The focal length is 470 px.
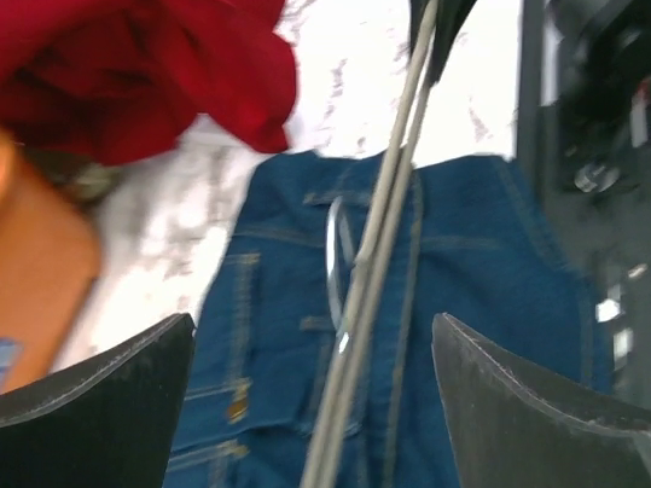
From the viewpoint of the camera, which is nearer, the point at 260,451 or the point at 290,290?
the point at 260,451

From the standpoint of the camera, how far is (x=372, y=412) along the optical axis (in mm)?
358

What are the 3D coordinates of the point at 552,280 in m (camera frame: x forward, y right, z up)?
(0.370, 0.179, -0.029)

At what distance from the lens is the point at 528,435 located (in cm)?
7.2

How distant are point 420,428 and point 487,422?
0.289m

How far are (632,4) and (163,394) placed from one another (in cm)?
41.1

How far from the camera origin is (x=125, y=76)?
49.7 centimetres

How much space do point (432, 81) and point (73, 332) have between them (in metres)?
0.426

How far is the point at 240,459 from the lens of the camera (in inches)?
12.35

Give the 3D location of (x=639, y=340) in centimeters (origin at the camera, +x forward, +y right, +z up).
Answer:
(36.0, 24.4, -7.5)

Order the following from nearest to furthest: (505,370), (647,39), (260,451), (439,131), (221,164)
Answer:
(505,370) → (260,451) → (647,39) → (439,131) → (221,164)

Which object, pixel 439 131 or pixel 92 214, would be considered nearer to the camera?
pixel 439 131

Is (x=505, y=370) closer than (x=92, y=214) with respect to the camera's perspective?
Yes

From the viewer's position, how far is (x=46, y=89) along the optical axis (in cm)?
44.6

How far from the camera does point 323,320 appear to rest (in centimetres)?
40.1

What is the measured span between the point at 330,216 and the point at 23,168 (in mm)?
266

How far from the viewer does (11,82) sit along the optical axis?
0.411m

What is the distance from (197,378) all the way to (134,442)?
0.975ft

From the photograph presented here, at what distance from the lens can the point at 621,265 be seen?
15.50 inches

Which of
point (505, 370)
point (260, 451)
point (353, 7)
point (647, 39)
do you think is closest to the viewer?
point (505, 370)

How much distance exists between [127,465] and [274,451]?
0.794ft

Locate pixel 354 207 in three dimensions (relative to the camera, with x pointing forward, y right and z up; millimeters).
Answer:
(387, 24, 30)

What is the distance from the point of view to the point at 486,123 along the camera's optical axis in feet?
1.652
